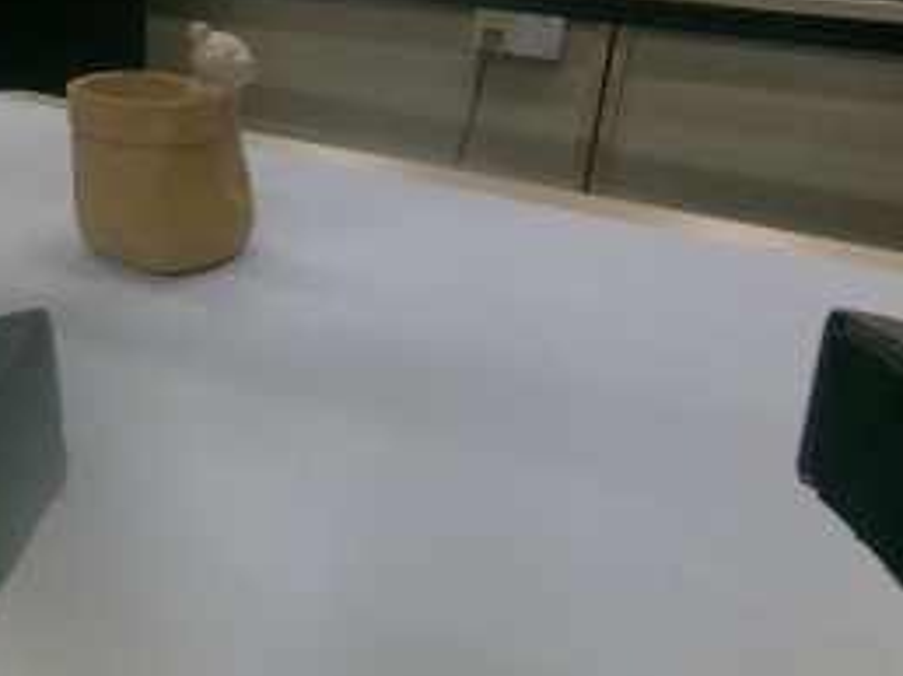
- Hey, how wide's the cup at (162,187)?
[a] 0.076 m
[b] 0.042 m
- [a] 0.076 m
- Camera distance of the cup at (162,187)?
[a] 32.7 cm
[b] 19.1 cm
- [a] 32.7 cm
